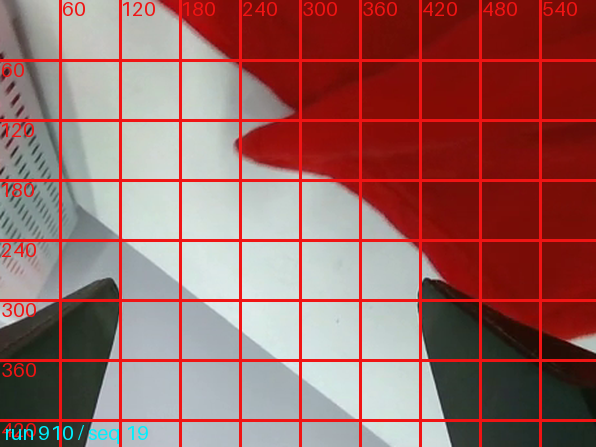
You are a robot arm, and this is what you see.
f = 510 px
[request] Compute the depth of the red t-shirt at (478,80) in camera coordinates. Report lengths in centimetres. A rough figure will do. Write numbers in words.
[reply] Twelve centimetres.
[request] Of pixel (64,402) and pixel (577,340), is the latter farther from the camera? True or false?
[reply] True.
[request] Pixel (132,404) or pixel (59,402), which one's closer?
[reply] Pixel (59,402).
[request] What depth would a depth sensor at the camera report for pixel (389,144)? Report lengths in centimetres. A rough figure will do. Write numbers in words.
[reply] Fourteen centimetres.
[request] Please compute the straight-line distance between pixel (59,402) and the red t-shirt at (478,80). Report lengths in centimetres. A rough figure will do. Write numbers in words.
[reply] Twelve centimetres.
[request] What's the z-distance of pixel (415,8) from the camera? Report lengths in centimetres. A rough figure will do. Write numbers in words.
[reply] Eleven centimetres.
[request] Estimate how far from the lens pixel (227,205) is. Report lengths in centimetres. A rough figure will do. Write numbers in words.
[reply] Twenty-five centimetres.
